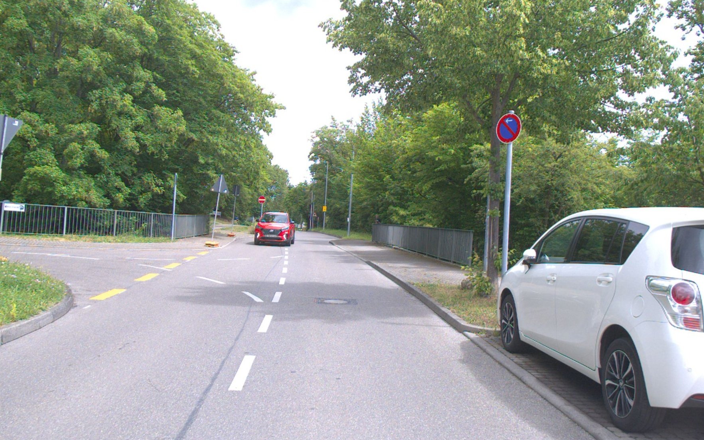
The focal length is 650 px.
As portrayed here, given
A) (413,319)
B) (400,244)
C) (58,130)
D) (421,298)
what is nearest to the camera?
(413,319)

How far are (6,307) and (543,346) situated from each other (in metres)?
6.47

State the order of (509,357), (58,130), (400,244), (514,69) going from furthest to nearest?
(400,244) → (58,130) → (514,69) → (509,357)

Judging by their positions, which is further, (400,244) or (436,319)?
(400,244)

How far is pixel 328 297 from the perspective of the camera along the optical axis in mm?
12491

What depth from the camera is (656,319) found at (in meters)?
4.50

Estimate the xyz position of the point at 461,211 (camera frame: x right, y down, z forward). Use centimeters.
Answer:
(477, -38, 2824)

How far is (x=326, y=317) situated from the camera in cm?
1003

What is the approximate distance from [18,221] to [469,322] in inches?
993

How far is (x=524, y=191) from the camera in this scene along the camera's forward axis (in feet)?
58.1

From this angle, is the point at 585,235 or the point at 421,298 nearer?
the point at 585,235

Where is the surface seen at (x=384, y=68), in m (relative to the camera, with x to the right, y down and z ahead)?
(0.60, -2.71, 12.10)

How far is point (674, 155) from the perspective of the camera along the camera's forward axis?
12.9 m

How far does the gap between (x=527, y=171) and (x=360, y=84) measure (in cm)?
796

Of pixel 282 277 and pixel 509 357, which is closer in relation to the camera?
pixel 509 357

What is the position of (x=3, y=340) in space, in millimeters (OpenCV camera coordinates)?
(-3882, 1279, 7190)

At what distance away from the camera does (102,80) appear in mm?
26119

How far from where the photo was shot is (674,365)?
4.30m

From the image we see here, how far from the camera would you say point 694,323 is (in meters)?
4.19

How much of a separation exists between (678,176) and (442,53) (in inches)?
213

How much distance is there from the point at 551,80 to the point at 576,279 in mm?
5100

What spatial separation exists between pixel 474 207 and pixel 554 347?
1824 cm

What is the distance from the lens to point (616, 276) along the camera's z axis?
5.16 metres
